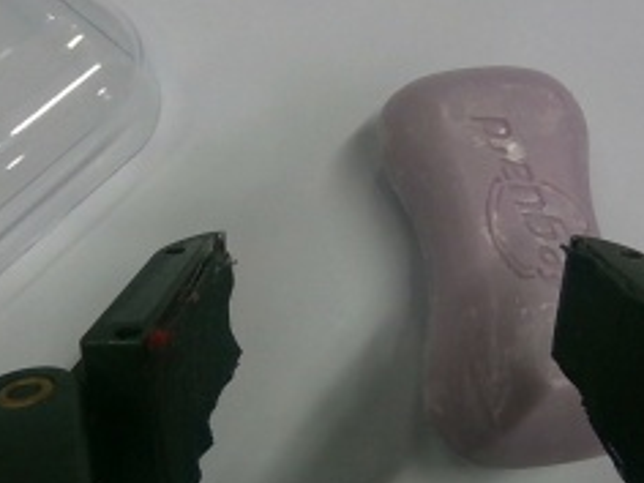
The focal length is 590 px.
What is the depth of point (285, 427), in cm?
13.6
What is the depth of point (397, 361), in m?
0.142
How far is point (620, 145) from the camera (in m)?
0.167
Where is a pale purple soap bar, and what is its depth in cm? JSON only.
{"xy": [484, 126], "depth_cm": 12.9}
